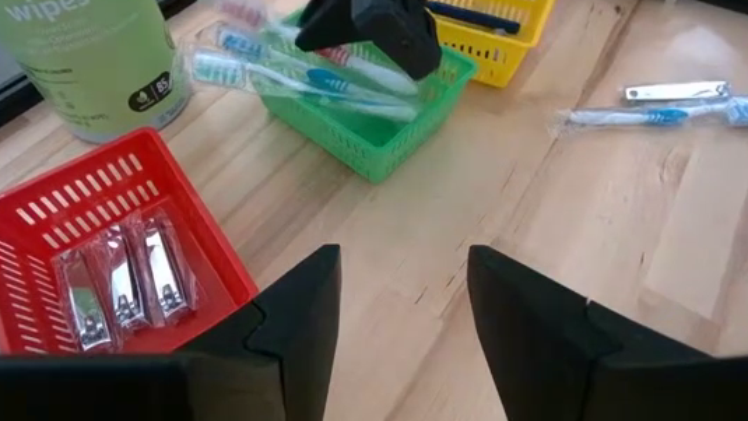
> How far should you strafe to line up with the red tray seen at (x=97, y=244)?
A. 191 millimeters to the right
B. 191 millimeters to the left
B. 191 millimeters to the left
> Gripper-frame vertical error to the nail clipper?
4 millimeters up.
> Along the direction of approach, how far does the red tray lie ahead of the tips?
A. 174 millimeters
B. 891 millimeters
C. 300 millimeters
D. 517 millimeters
A. 174 millimeters
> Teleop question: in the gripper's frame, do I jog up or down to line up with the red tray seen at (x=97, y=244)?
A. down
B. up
A. down
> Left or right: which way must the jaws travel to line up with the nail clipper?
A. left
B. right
B. right
